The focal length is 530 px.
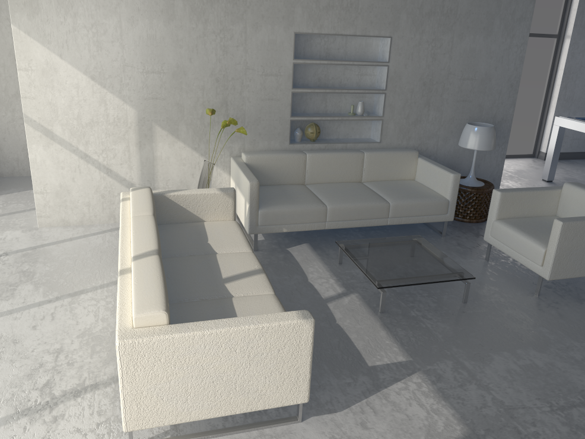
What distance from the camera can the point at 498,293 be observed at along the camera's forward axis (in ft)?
12.4

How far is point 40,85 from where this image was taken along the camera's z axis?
163 inches

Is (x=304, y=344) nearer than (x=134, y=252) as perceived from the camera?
Yes

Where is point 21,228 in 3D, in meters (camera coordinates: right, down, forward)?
(-2.31, 0.07, 4.50)

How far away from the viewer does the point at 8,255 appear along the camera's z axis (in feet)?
13.1

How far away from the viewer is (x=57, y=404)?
251 centimetres

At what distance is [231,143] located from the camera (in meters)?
4.74

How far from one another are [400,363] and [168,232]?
1.74 m

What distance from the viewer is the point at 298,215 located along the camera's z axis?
167 inches

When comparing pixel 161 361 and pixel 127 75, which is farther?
pixel 127 75

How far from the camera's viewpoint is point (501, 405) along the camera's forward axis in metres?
2.65

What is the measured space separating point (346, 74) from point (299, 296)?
2.44 m

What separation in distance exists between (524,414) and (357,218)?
215cm

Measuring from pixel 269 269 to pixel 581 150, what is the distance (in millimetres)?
6257

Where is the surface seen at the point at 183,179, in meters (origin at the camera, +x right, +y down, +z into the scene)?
(-0.98, -0.36, 4.73)

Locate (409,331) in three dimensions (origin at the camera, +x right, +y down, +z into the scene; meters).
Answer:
(0.72, 0.69, 3.25)

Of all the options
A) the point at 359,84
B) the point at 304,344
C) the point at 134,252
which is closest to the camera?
the point at 304,344

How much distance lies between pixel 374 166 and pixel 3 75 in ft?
12.9

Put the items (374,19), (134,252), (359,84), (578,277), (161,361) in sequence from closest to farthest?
1. (161,361)
2. (134,252)
3. (578,277)
4. (374,19)
5. (359,84)

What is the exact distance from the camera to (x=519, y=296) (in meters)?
3.74

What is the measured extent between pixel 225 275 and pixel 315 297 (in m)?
0.83

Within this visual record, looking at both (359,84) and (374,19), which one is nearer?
(374,19)

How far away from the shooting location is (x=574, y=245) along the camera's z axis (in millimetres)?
3599
